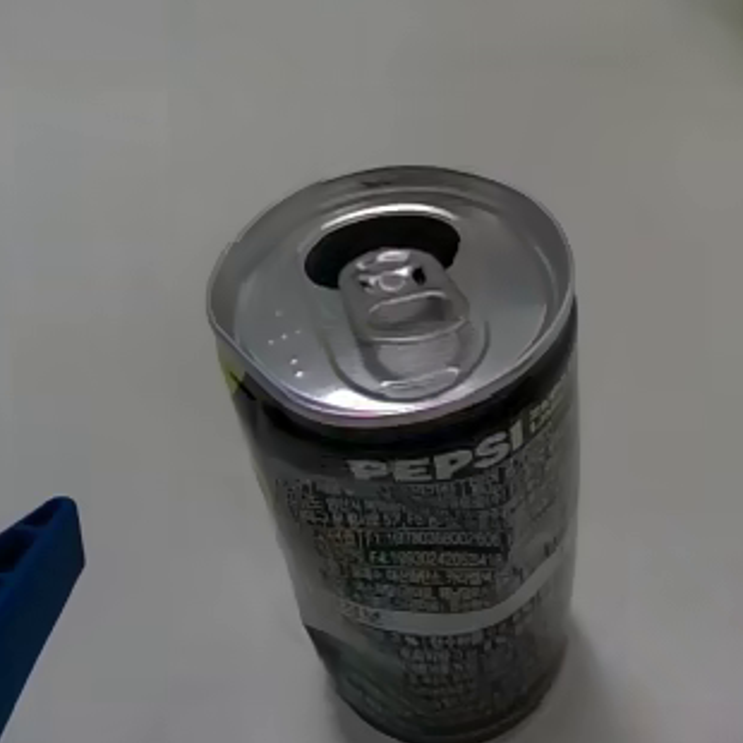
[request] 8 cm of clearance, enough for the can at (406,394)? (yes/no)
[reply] yes
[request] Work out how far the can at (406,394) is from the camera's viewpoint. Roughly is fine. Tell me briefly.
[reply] It's 12 cm away.
